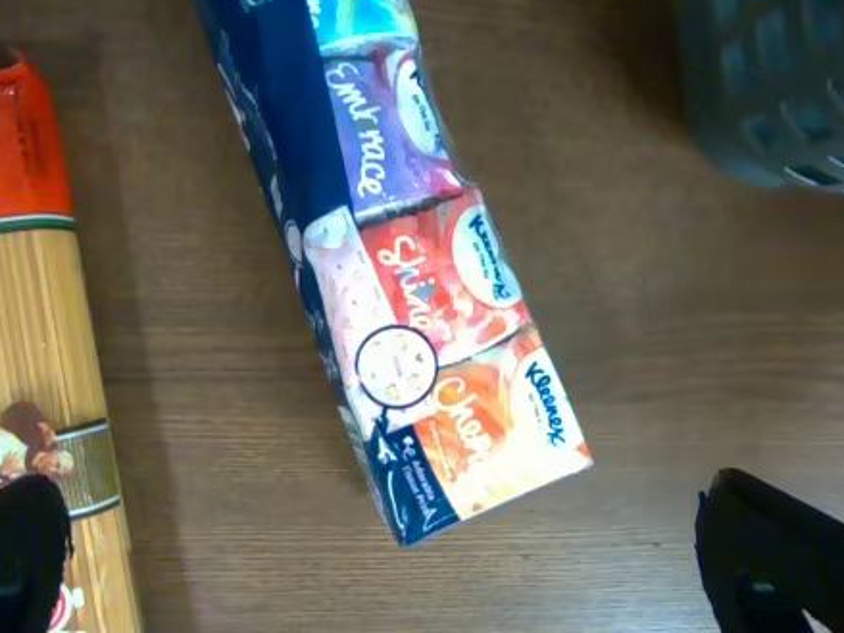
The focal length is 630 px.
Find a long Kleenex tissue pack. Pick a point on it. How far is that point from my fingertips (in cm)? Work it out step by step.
Where the fingertips would meet: at (391, 509), depth ~ 9.5 cm
Long Kleenex tissue pack: at (466, 437), depth ~ 20.5 cm
Forward = object depth - fingertip depth = 20.5 - 9.5 = 11.0 cm
Right of the fingertips ~ 2.4 cm
Down from the fingertips ~ 1.5 cm
Distance = sqrt(forward**2 + right**2 + down**2) = sqrt(11.0**2 + 2.4**2 + 1.5**2) = 11.4 cm
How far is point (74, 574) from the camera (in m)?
0.214
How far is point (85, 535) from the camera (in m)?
0.217
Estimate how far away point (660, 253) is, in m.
0.284
